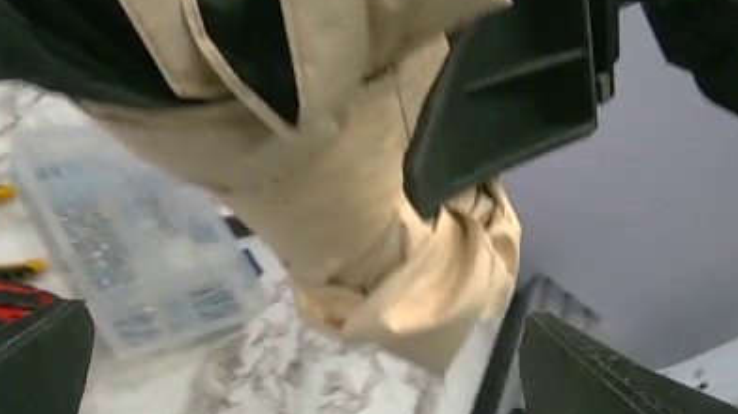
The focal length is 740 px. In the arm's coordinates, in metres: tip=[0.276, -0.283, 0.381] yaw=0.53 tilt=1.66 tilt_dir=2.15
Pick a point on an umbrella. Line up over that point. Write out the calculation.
Umbrella: pixel (343, 23)
Going straight down, the gripper lands: below the image
Gap right in the image ≈ -0.023 m
Gap up in the image ≈ 0.004 m
Image right, in the arm's axes = (cos(yaw), sin(yaw)) = (cos(0.53), sin(0.53)) = (0.863, 0.506)
Image up, in the arm's axes = (-sin(yaw), cos(yaw)) = (-0.506, 0.863)
Move = gap right × image right + gap up × image up = -0.023 × (0.863, 0.506) + 0.004 × (-0.506, 0.863) = (-0.022, -0.008) m
New position = tip + move = (0.276, -0.283) + (-0.022, -0.008) = (0.254, -0.291) m
Length of the move = √((-0.022)² + (-0.008)²) = 0.023 m
Already lined up (within 0.02 m)? 0.023 ≥ 0.02, so no
